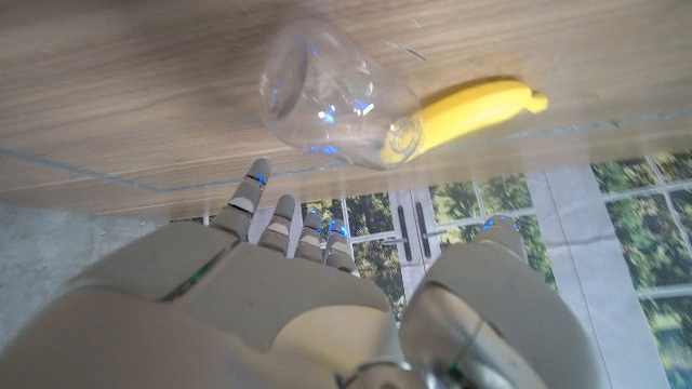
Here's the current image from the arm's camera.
[request] In this image, which is closer: the spot at [72, 241] or the spot at [275, 149]?
[reply] the spot at [275, 149]
[request] depth from camera for the spot at [118, 58]
A rough figure will do.
[reply] about 16 cm
[request] Say the depth of the spot at [174, 132]. A rough figure will do.
[reply] about 24 cm
[request] how far away is the spot at [146, 117] from the camera in this shot
A rough figure will do.
[reply] about 22 cm
[request] Say how far the spot at [174, 132] is from the spot at [595, 197]. A rough figure will do.
[reply] about 77 cm
